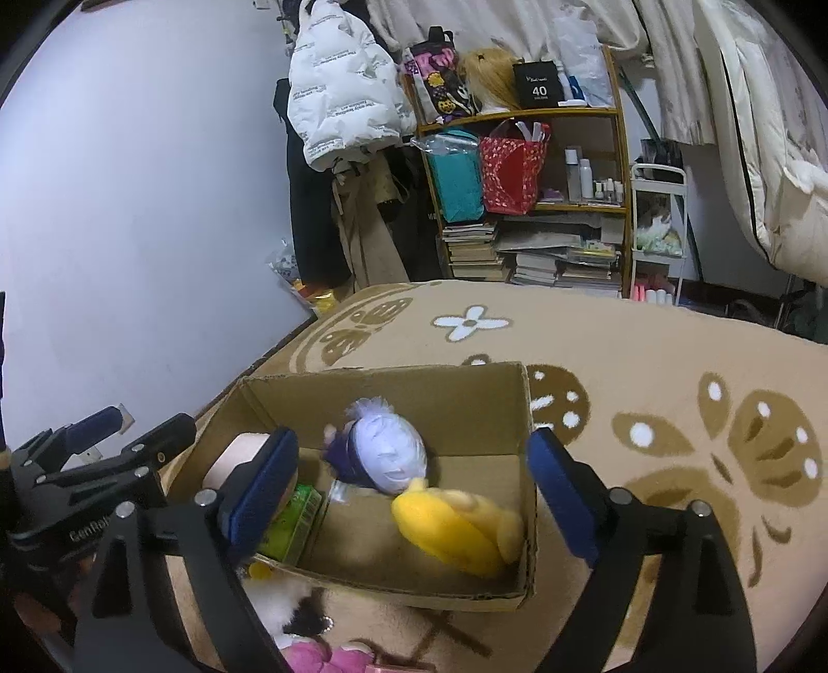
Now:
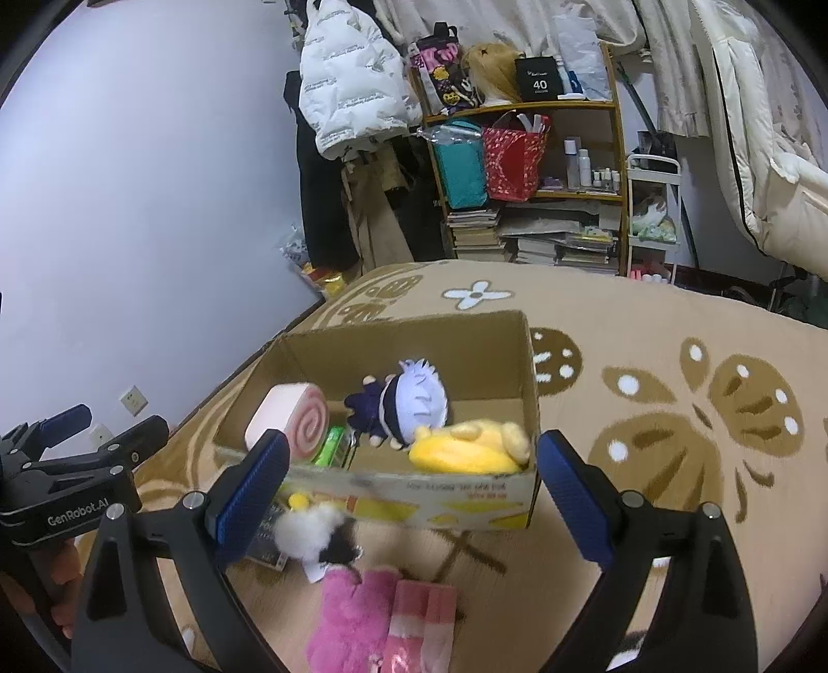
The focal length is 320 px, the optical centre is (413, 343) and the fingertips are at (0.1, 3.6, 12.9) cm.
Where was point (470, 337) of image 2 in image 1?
[460, 389]
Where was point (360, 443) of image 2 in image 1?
[333, 500]
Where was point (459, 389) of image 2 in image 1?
[447, 444]
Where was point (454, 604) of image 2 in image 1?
out of view
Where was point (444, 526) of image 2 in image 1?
[421, 607]
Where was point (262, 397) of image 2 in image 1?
[223, 447]
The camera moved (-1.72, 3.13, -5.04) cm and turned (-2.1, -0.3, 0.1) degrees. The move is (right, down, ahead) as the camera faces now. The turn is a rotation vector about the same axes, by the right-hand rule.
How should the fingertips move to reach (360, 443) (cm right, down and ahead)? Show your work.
Match in image 1: (333, 500)
Lens distortion: too large to triangulate
Estimated depth ≈ 31.8 cm
Right of the camera ≈ -5.5 cm
Down from the camera ≈ 10.3 cm
From the fingertips = (right, down, depth) - fingertips = (-5.5, 10.3, 31.8) - (0.1, 3.6, 12.9) = (-5.6, 6.7, 18.9) cm
Between the fingers? no
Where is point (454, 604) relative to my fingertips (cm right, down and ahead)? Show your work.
Match in image 1: out of view, so can't triangulate
Estimated depth ≈ 17.0 cm
Right of the camera ≈ 2.9 cm
Down from the camera ≈ 18.5 cm
From the fingertips = (right, down, depth) - fingertips = (2.9, 18.5, 17.0) - (0.1, 3.6, 12.9) = (2.8, 14.9, 4.1) cm
Between the fingers? no
